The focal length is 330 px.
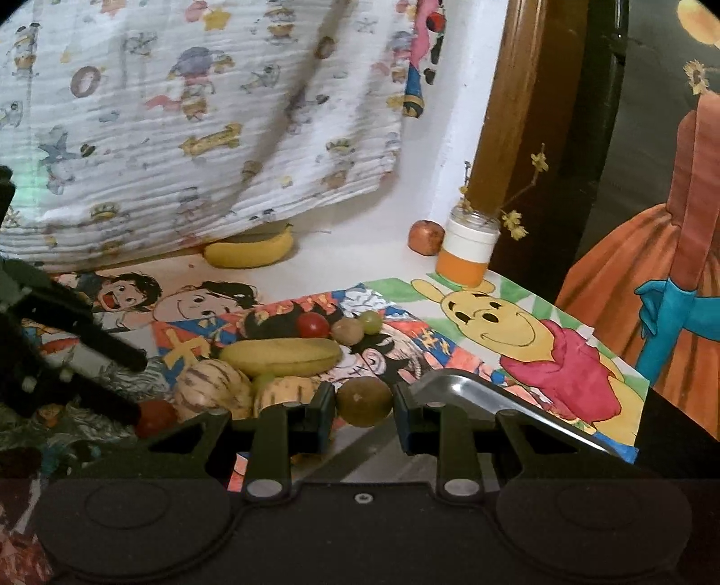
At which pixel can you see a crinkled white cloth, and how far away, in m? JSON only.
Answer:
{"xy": [188, 117], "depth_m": 0.280}

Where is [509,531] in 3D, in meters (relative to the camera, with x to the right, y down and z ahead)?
(0.023, 0.034, 0.040)

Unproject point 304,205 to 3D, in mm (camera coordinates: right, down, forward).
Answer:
(-79, -141, 433)

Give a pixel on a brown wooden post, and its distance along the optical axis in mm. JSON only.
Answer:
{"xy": [508, 103], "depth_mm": 449}

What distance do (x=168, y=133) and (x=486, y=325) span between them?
1.436ft

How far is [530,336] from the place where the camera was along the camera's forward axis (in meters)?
0.401

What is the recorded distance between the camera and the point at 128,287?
12.43 inches

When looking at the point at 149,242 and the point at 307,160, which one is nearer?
the point at 149,242

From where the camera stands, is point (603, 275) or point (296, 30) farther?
point (603, 275)

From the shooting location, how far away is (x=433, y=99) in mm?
491

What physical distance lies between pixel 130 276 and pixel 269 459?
1.226 feet

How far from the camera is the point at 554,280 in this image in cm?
66.6

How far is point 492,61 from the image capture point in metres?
0.445

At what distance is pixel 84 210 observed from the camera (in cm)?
25.6

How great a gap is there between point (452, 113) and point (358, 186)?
256mm

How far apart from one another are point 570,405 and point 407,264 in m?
0.329

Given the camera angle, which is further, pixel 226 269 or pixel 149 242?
pixel 226 269

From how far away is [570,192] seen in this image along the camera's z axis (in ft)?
1.924

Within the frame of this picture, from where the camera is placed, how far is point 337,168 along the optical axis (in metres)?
0.425
